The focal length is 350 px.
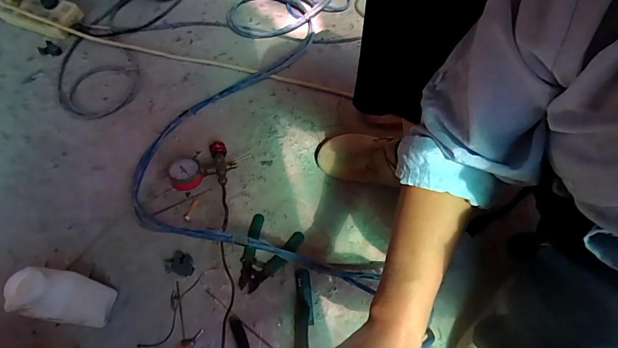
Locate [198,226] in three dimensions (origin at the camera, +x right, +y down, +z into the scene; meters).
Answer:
(-0.201, 0.096, 0.629)

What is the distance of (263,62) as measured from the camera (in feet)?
2.686

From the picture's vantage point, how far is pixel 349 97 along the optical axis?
790 millimetres

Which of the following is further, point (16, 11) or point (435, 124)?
point (16, 11)

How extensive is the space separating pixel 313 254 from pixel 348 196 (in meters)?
0.130

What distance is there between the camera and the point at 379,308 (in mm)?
331

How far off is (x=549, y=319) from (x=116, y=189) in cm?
68.7

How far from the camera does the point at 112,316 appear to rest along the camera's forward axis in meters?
0.552

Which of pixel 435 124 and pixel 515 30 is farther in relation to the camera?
pixel 435 124

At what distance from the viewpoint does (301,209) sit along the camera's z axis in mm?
651

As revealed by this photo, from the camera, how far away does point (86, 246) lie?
59.7 cm

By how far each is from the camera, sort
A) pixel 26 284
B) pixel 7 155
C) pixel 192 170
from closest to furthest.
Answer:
pixel 26 284 < pixel 192 170 < pixel 7 155

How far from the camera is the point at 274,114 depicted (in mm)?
757

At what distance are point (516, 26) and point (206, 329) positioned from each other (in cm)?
55.8

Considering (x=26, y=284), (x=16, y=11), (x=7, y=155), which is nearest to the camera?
(x=26, y=284)

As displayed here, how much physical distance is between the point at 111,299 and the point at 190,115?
379 millimetres

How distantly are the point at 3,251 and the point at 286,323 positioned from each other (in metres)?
0.499

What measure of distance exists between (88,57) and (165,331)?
0.656 meters

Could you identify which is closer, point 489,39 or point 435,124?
point 489,39

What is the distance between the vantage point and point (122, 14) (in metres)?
0.878

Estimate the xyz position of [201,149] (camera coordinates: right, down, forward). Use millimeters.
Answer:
(-220, -50, 709)

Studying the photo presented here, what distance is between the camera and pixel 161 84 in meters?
0.792

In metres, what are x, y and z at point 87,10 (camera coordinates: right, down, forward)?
(-0.566, -0.419, 0.885)
